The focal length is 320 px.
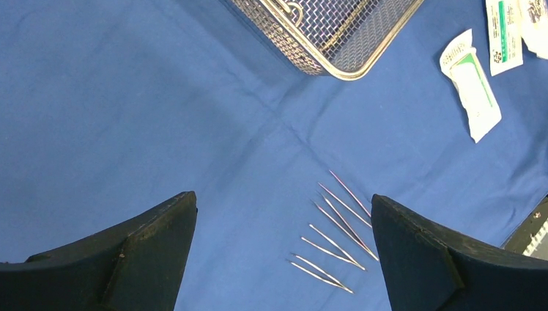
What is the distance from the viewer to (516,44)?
0.38 metres

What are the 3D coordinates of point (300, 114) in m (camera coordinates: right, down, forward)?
(0.026, -0.039, 0.308)

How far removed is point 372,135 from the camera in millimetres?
338

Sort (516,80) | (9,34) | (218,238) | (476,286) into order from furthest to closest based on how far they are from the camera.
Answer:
1. (516,80)
2. (218,238)
3. (9,34)
4. (476,286)

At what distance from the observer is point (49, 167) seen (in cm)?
25.1

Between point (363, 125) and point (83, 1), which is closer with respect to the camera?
point (83, 1)

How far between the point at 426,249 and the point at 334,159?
9.54 inches

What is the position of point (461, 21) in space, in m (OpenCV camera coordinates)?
(0.214, -0.152, 0.350)

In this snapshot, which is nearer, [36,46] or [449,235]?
[449,235]

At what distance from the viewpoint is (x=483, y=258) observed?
0.222 ft

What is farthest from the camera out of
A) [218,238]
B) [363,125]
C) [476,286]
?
[363,125]

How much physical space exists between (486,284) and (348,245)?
30.4cm

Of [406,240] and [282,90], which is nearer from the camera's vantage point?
[406,240]

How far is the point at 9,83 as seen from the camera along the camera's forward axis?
23.5cm

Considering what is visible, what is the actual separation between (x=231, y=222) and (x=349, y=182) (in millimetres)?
132

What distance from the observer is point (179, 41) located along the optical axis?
0.869ft

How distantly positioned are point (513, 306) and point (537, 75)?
1.591ft

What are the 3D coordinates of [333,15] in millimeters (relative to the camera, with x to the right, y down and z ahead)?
(57, -134, 302)

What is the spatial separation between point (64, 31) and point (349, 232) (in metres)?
0.32

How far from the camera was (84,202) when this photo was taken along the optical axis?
263mm

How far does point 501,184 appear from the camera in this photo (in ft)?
1.37

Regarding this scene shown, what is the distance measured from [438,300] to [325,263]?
279mm

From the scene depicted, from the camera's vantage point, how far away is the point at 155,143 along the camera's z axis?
0.27 m
